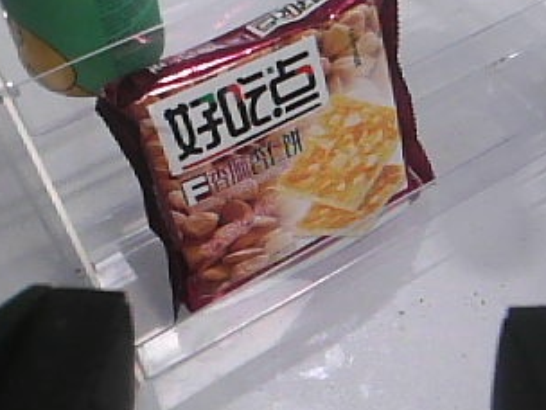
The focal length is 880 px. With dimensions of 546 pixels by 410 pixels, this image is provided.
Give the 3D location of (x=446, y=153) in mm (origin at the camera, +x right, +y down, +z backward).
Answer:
(98, -29, -493)

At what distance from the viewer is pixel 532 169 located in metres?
0.482

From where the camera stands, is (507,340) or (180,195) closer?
(507,340)

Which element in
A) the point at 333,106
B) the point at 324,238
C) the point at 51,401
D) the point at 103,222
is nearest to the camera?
the point at 51,401

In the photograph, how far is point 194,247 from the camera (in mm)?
395

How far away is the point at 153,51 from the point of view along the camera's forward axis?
377mm

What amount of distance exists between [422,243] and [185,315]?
0.417ft

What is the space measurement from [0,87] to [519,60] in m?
0.321

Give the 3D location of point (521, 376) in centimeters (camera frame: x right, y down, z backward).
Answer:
(2.9, 2.0, -10.2)

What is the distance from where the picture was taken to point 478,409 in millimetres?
399

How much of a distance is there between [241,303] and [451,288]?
105 millimetres

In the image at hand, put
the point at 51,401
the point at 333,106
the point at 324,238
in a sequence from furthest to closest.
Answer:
the point at 324,238, the point at 333,106, the point at 51,401

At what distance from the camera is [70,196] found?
0.492m

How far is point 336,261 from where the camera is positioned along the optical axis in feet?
1.483

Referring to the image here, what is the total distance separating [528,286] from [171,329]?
17.7cm

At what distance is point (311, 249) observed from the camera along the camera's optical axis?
42.9cm

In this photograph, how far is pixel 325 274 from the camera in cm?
44.8

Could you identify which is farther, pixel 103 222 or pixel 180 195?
pixel 103 222

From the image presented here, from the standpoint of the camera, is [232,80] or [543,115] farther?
[543,115]

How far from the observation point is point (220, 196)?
38.7cm

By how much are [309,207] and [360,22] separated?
9.0 centimetres

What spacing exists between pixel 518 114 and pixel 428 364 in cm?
17.4

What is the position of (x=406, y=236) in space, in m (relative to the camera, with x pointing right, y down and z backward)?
(0.070, 0.016, -0.459)
